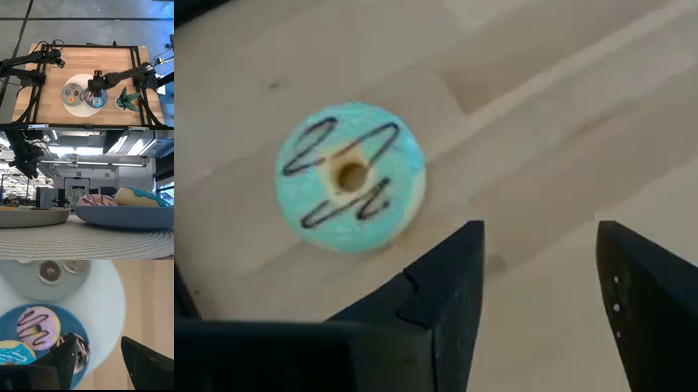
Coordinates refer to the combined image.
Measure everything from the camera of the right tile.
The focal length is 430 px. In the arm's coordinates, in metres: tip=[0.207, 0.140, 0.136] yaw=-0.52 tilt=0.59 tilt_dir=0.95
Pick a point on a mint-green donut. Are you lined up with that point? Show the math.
Mint-green donut: pixel (350, 176)
Going straight down, the gripper lands at: (493, 258)
Offset right in the image ~ -0.078 m
Offset up in the image ~ 0.042 m
Image right, in the arm's axes = (cos(yaw), sin(yaw)) = (cos(-0.52), sin(-0.52)) = (0.868, -0.497)
Image up, in the arm's axes = (-sin(yaw), cos(yaw)) = (0.497, 0.868)
Move = offset right * image right + offset up * image up = -0.078 * (0.868, -0.497) + 0.042 * (0.497, 0.868) = (-0.047, 0.075) m
New position = tip + move = (0.207, 0.140) + (-0.047, 0.075) = (0.160, 0.215) m
Distance to move = sqrt((-0.047)**2 + 0.075**2) = 0.089 m
Lined up (within 0.02 m)? 0.089 >= 0.02, so no
